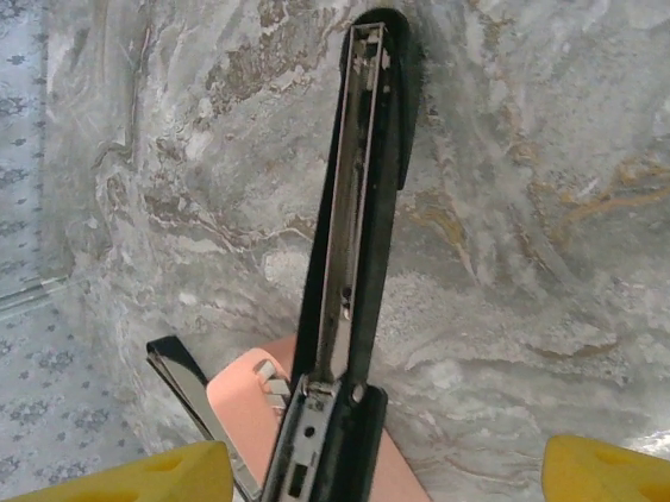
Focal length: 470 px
Please tell me how far I should go up or down in the end effector's frame to center on the stapler located at <357, 214>. Give it in inches. -> 1.0 in up in the wrist view.
left shift needed to align gripper with the staples located at <274, 382>? -> Yes.
How much reach is still needed along the approach axis to get level with the staples located at <274, 382>? Give it in inches. -> 9.0 in or so.
teleop check: sideways distance from claw to the stapler located at <357, 214>? Give it in inches. -> 0.4 in to the left, approximately.
Approach-axis distance from fingertips to the stapler located at <357, 214>, please. Give it in inches. -> Estimated 3.5 in.
